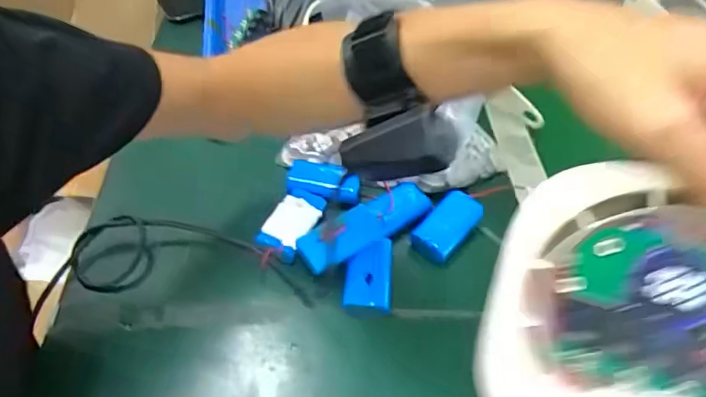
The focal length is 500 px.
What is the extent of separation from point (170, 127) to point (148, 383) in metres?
0.18

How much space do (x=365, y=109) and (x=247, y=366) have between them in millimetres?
204

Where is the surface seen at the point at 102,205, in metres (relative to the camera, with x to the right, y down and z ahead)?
(-0.245, 0.007, 0.489)

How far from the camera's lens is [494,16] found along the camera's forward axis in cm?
23.0

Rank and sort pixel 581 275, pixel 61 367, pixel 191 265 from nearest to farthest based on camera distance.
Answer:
1. pixel 581 275
2. pixel 61 367
3. pixel 191 265

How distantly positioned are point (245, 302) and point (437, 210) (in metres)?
0.19

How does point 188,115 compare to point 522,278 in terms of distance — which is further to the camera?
point 188,115

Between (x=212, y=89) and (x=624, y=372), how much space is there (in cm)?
28.5

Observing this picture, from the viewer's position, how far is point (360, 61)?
0.907 feet

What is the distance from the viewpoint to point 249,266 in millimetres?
415

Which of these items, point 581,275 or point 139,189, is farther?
point 139,189

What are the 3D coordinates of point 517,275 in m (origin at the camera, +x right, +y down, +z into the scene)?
(0.080, 0.038, 0.244)

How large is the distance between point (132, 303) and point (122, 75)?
190 millimetres

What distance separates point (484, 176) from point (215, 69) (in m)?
0.28

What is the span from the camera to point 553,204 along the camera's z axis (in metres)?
0.23

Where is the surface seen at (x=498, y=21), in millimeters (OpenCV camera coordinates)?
(67, -81, 229)

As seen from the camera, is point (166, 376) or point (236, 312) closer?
point (166, 376)

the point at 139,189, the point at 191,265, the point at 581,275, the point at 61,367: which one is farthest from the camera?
the point at 139,189

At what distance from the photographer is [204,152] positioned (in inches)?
19.65

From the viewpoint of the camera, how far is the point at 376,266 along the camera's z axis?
1.321ft

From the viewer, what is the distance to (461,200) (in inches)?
17.99

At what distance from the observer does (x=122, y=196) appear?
1.610 feet

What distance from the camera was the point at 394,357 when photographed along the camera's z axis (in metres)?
0.36
